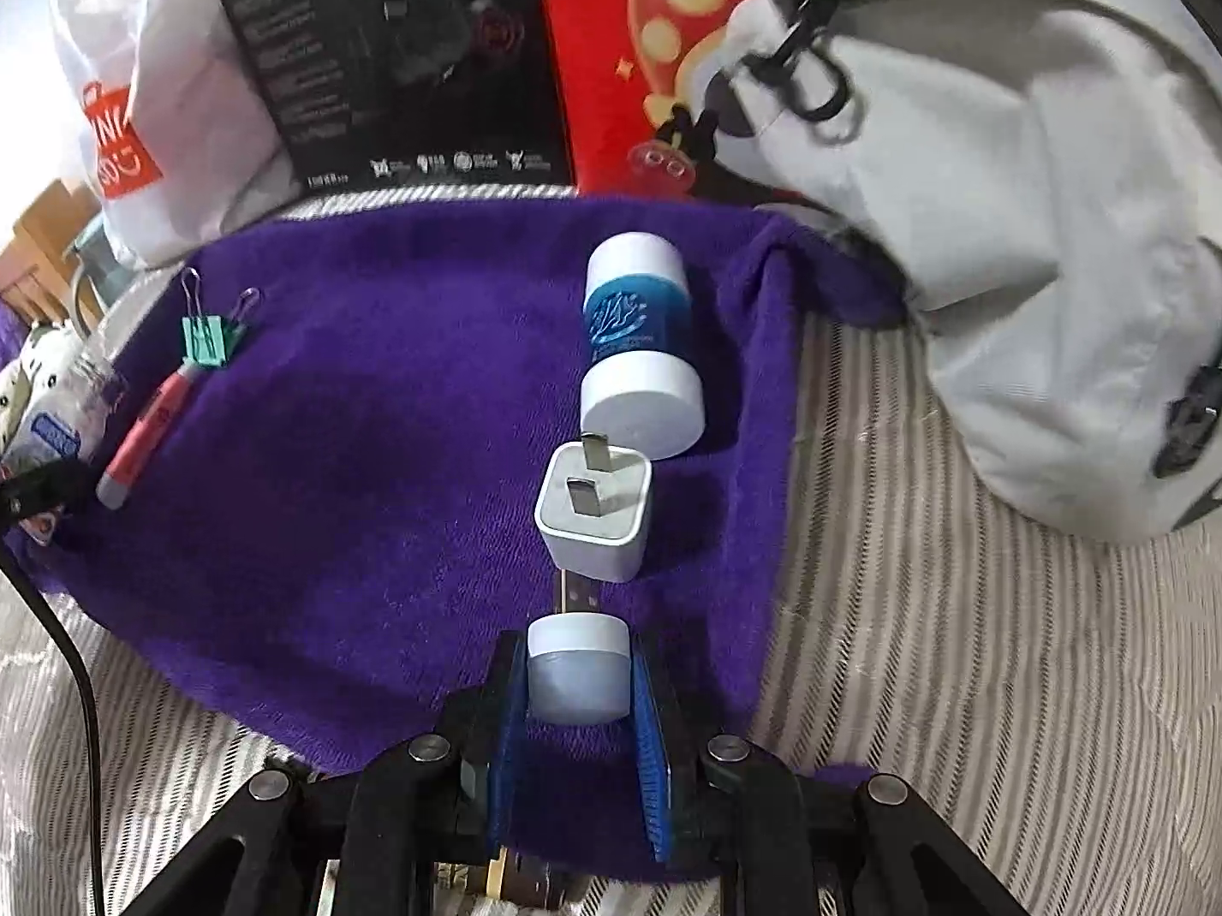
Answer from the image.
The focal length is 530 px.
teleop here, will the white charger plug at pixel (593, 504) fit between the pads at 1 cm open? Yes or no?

No

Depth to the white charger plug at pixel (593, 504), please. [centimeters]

Somewhere near 12.8 cm.

